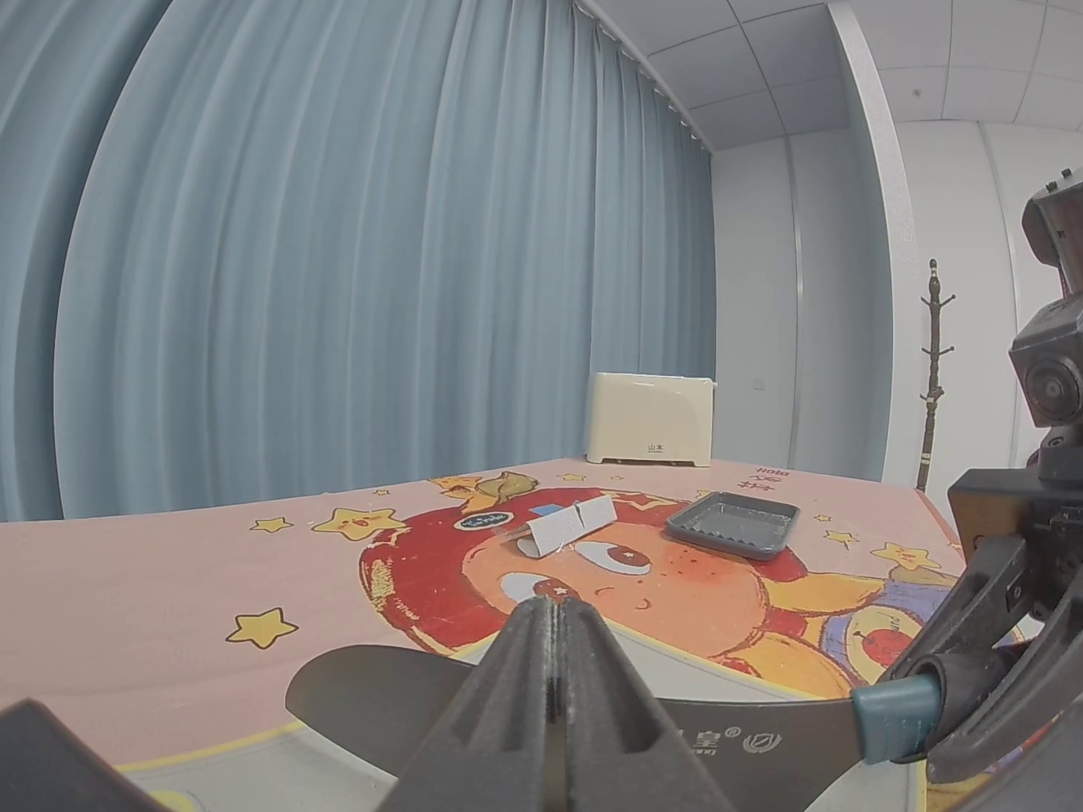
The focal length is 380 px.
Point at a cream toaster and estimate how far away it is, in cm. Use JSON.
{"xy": [643, 419], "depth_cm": 65.1}
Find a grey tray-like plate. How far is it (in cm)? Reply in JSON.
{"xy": [736, 524], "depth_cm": 35.0}
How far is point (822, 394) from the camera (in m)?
2.203
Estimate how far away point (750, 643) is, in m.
0.172
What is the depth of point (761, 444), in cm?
248.8
